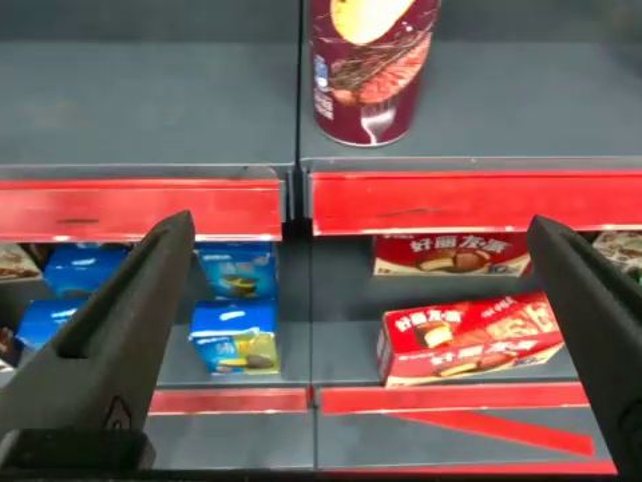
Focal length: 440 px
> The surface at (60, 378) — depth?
2.9 in
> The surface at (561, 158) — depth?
10.7 in
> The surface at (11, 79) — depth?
12.7 in
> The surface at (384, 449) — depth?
30.4 in
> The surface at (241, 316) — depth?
18.6 in
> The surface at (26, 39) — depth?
13.9 in
